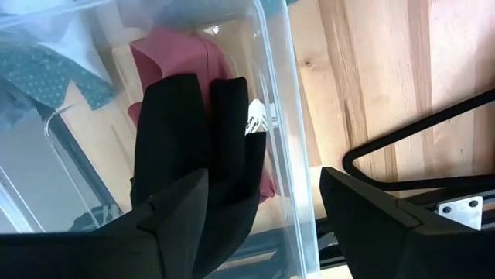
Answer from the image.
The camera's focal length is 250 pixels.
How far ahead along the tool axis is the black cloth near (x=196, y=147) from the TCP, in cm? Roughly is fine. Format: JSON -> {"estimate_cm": 8}
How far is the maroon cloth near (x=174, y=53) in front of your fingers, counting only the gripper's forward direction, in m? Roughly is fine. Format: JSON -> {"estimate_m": 0.11}
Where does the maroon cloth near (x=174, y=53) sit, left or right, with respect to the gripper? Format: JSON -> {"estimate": "left"}
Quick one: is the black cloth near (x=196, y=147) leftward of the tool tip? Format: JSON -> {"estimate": true}
